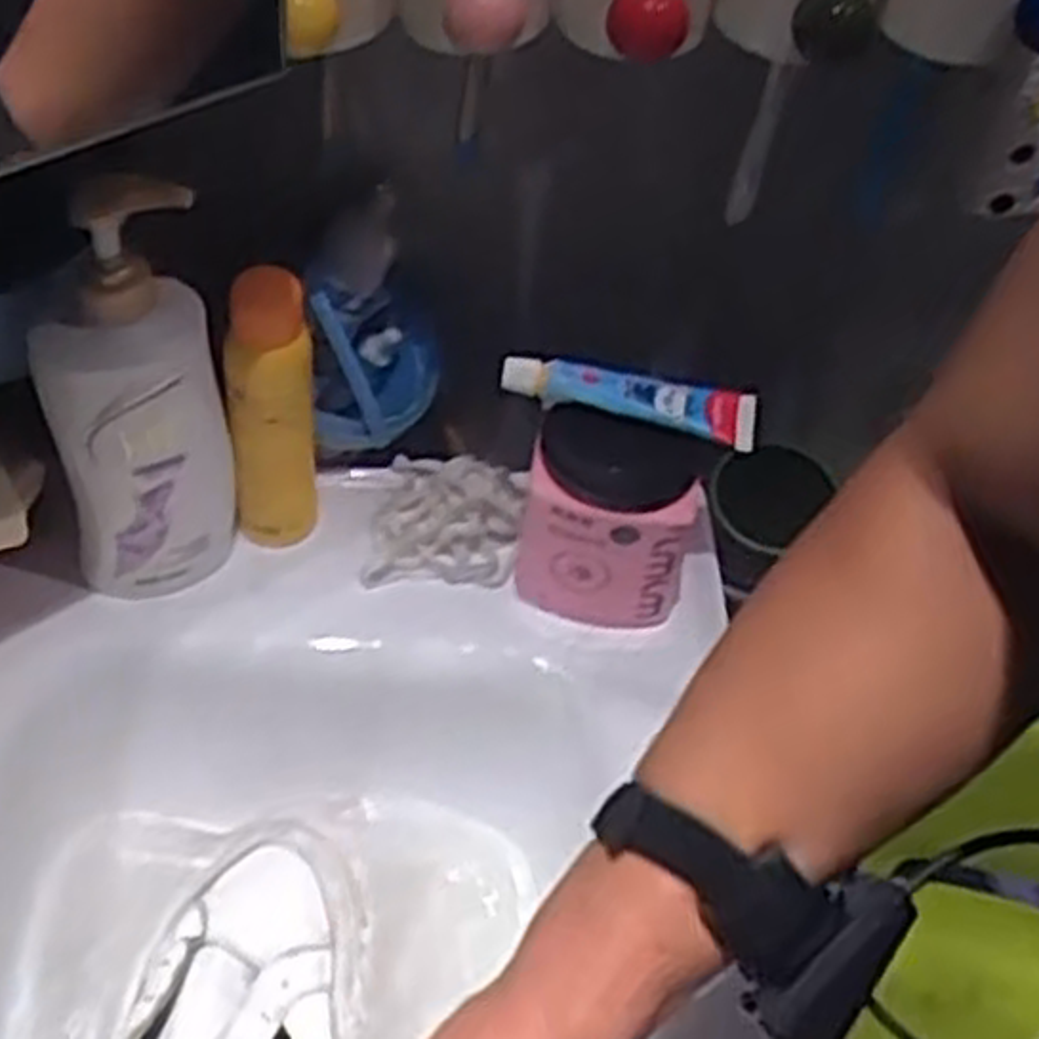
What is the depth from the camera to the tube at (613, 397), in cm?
68.2
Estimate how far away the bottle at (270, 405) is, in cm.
71.7
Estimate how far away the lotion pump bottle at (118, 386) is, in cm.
66.8
